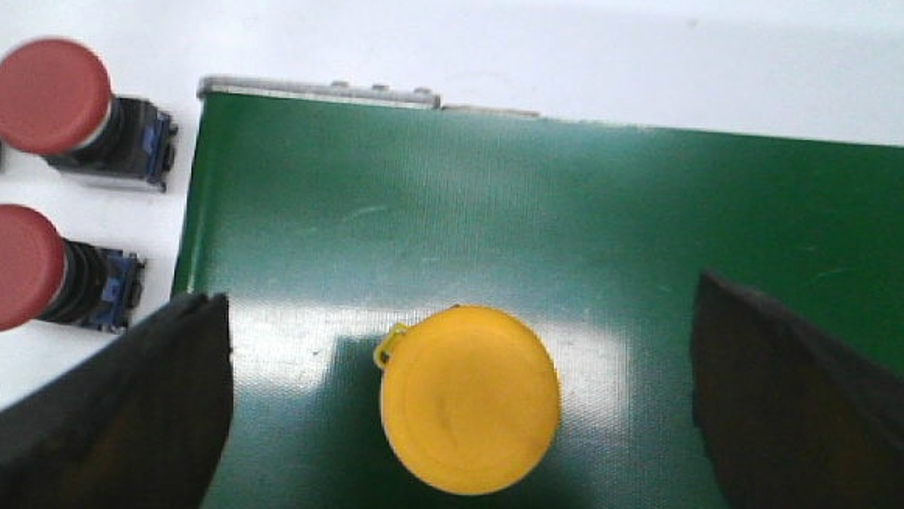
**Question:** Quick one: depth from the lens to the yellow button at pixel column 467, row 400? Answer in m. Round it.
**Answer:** I'd say 0.14 meters.

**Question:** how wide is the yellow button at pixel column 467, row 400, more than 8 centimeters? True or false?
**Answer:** false

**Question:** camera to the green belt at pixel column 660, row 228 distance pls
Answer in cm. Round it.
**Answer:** The camera is 24 centimeters from the green belt at pixel column 660, row 228.

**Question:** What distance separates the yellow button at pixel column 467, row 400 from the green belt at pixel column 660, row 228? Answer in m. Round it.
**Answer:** Approximately 0.12 meters.

